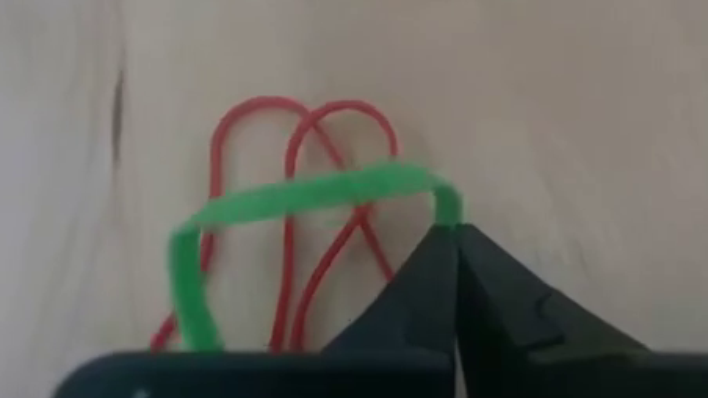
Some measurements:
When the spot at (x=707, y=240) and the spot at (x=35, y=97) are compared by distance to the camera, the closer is the spot at (x=707, y=240).
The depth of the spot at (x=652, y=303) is 10.0 cm.
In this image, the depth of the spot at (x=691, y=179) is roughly 10.6 cm.
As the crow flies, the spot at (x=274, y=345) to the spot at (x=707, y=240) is 9.4 cm.
